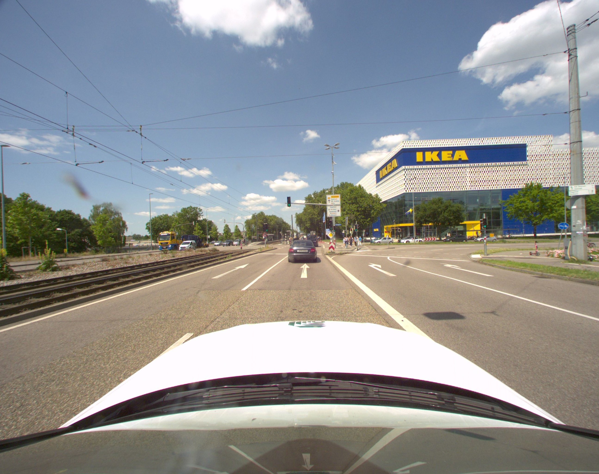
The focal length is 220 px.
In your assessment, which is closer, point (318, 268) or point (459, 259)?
point (318, 268)

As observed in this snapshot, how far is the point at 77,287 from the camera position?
840cm

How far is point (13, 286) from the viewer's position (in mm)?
8965

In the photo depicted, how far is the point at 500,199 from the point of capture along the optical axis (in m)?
61.9

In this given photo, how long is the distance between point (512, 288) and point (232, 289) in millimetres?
8130

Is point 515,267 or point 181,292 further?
point 515,267

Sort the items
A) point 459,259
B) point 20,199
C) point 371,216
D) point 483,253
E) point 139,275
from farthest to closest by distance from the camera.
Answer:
point 371,216, point 20,199, point 483,253, point 459,259, point 139,275

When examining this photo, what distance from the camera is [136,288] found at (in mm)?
7065

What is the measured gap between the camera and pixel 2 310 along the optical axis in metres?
5.24

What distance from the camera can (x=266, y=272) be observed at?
1002 cm

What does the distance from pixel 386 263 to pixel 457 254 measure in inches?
506

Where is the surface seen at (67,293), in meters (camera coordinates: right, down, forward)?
(-7.98, 1.93, 7.59)

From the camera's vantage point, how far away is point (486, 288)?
6.45 metres

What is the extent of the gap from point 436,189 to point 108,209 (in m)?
104

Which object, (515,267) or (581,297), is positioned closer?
(581,297)

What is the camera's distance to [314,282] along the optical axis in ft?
24.9

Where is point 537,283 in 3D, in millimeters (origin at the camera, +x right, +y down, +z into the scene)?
(7330, 1486, 7030)

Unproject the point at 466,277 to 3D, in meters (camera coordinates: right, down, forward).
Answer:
(5.99, 1.52, 8.22)

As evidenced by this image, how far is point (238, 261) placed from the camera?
49.4 feet

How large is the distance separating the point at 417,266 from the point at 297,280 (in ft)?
23.5

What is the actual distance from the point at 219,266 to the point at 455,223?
204 feet

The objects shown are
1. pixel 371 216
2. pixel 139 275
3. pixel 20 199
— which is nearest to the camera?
pixel 139 275

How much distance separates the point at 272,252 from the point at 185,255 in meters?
10.00
